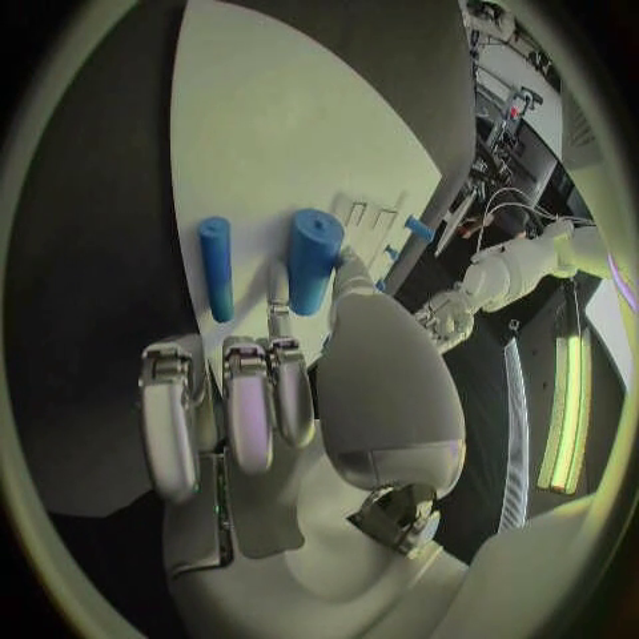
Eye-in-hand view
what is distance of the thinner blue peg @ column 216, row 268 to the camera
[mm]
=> 74
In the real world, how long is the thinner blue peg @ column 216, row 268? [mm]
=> 47
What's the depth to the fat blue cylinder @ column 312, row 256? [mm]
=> 108
